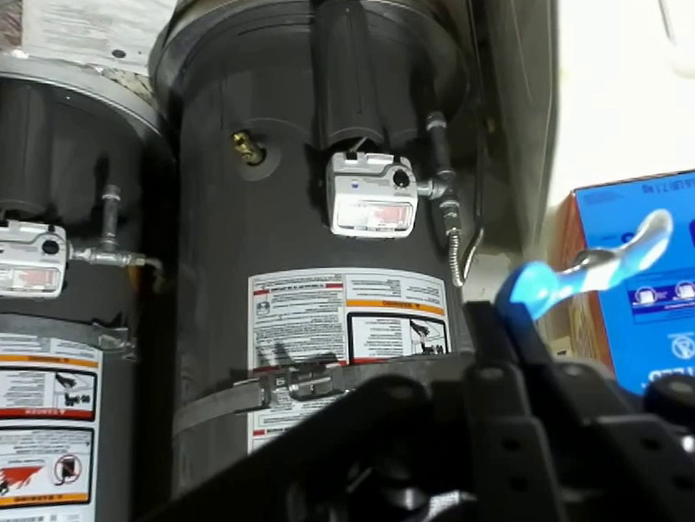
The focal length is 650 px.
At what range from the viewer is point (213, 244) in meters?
0.994

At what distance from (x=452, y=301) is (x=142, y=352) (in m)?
0.596

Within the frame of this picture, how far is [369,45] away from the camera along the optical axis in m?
1.022

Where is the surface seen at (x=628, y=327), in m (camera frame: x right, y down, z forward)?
(0.244, 0.057, 0.554)

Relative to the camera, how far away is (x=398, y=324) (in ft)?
2.970

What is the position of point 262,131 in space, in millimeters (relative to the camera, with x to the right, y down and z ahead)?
(-128, -195, 996)

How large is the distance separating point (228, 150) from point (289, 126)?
0.109 meters

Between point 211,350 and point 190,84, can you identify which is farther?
point 190,84

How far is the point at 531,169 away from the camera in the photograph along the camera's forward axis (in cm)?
71.5

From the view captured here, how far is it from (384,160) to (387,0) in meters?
0.290

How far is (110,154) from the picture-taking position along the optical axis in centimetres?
121.5

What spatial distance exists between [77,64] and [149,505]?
30.50 inches

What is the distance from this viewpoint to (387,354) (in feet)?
2.888

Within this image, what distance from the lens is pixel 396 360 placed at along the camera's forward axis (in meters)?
0.881

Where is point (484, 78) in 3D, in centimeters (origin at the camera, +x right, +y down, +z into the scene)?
(25.9, -34.5, 122.3)

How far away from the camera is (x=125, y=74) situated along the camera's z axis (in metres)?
1.191

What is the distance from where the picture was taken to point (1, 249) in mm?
1043

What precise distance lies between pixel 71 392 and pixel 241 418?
0.356m

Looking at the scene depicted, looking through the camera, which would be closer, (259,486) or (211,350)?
(259,486)

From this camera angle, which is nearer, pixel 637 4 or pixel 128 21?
pixel 637 4

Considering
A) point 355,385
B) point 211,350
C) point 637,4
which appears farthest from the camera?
point 211,350

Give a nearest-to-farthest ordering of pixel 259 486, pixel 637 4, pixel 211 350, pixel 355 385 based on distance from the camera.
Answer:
pixel 259 486, pixel 637 4, pixel 355 385, pixel 211 350

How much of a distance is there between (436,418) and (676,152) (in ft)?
1.818
